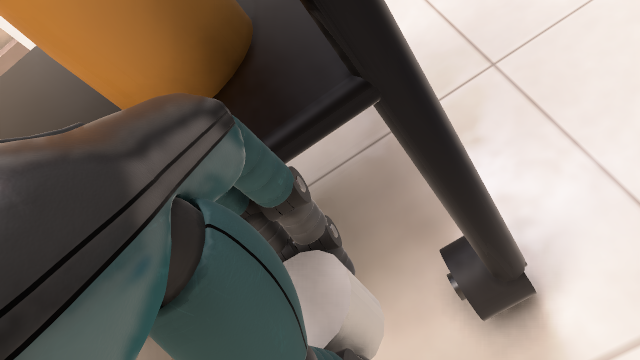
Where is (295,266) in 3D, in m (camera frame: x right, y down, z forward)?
(-0.009, 0.032, 0.174)

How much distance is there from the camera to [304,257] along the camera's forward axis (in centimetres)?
17.5

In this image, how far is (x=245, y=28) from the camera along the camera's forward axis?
0.343 metres

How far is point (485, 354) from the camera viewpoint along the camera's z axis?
502 millimetres

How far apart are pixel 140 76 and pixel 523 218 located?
1.491 feet

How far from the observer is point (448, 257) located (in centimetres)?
48.4

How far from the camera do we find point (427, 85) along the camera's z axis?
275 mm

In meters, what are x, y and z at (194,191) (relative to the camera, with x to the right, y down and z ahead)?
(-0.027, 0.002, 0.099)

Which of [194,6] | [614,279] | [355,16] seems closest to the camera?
[355,16]

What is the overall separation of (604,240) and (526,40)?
0.342 meters

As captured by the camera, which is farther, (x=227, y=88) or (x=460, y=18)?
(x=460, y=18)

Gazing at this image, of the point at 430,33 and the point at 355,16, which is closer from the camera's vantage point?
the point at 355,16

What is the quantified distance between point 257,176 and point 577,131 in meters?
0.551

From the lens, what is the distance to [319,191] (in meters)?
0.766

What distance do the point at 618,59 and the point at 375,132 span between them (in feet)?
1.134

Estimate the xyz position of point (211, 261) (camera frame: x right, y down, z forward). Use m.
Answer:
(-0.020, 0.015, 0.087)

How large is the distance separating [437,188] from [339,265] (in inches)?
7.49

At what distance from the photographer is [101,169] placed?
74 millimetres

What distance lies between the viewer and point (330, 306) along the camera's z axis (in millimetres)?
156

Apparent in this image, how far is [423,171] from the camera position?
0.324 metres

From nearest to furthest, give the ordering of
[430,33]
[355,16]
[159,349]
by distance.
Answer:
[355,16] → [159,349] → [430,33]

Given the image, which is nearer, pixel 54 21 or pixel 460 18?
pixel 54 21

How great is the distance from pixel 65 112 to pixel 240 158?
43.1 centimetres
